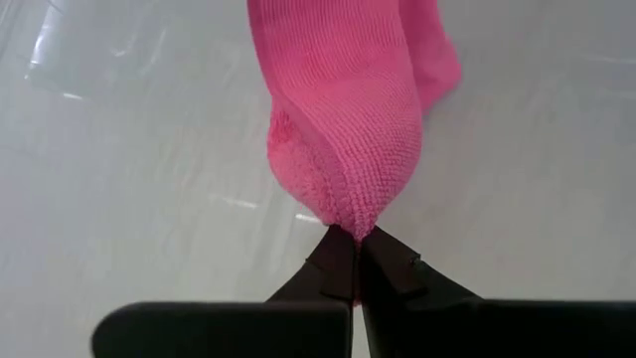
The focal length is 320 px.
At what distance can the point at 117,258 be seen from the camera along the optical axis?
292 millimetres

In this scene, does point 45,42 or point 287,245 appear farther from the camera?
point 45,42

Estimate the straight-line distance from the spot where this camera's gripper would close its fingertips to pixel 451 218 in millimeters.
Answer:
186

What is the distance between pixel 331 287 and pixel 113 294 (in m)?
0.304

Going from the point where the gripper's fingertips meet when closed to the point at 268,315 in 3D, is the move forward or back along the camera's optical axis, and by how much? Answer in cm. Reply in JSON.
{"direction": "back", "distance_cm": 7.4}

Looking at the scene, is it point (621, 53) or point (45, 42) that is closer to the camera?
point (621, 53)

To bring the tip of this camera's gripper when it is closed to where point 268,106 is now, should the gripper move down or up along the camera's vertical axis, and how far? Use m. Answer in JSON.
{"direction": "up", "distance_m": 0.089}

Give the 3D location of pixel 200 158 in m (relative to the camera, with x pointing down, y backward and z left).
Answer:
(-0.021, -0.299, 0.112)

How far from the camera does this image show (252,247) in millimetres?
281

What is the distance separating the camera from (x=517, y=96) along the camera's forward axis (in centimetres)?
27.6

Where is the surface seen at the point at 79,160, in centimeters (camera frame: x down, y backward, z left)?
(-2.1, -31.2, 23.6)

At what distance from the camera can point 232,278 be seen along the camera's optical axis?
0.913ft

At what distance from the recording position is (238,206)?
288mm

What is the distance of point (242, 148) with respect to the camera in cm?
29.6

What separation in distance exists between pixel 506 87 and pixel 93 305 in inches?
16.35

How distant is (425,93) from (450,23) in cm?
8.1

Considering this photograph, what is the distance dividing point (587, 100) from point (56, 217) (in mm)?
492

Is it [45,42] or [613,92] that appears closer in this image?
[613,92]

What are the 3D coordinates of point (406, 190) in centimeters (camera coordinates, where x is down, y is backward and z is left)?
(0.8, -27.4, -7.3)

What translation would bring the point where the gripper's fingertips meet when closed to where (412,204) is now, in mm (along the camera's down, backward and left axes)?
(0, -162, -68)

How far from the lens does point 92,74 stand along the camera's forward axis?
0.326 meters

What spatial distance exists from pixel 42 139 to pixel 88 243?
120mm

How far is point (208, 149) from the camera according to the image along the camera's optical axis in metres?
0.300

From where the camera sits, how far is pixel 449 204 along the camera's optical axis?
0.269 metres

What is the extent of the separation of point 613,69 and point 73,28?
52.0 centimetres
